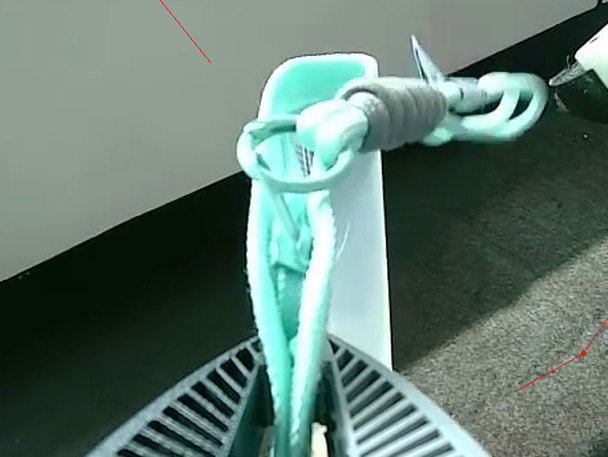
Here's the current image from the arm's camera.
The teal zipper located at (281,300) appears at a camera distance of 5.1 in.
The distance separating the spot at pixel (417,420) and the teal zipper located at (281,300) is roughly 1.6 in.
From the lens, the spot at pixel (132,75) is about 17.3 in away.
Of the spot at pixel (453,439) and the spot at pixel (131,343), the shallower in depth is the spot at pixel (453,439).
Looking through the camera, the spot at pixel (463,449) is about 3.6 in away.
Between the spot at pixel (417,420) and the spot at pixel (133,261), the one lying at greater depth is the spot at pixel (133,261).
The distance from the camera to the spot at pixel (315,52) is 19.4 in.
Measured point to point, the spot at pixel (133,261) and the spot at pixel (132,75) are 5.6 in apart.
